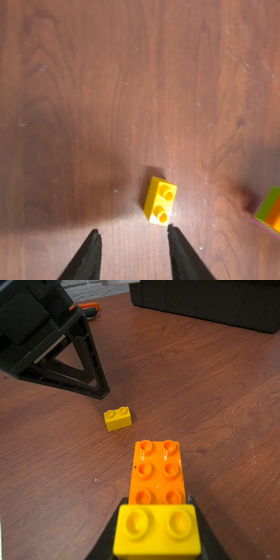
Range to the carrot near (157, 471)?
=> 8.9 cm.
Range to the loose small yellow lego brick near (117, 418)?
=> 19.1 cm.
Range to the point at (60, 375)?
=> 16.7 cm.
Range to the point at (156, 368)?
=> 26.8 cm.
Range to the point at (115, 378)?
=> 25.6 cm.
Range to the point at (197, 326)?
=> 34.3 cm.
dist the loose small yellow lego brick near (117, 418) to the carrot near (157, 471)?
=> 11.2 cm.
